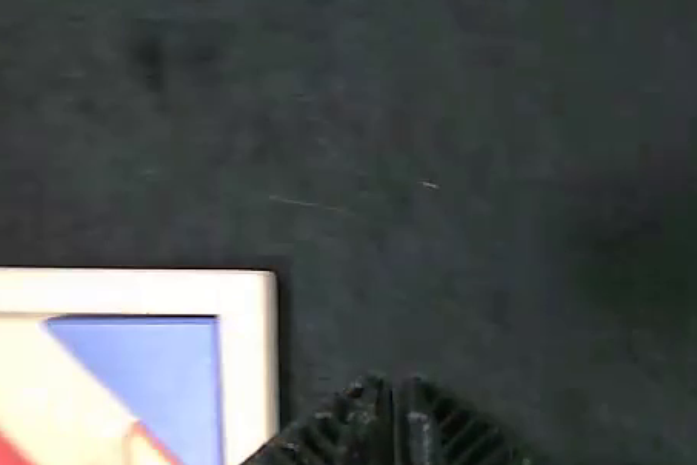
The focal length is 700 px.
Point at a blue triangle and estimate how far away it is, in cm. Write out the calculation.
Location: (156, 361)
Opposite edges: (128, 405), (214, 321)
Size in pixels = √((214 − 128)² + (405 − 321)²) = 120 px
Real size ≈ 3.2 cm
Distance = focal length × real size ÷ size in pixels = 700 × 3.2 ÷ 120 = 18.7 cm
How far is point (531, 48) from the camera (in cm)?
16.7
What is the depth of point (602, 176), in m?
0.170
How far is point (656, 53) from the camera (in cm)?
16.5
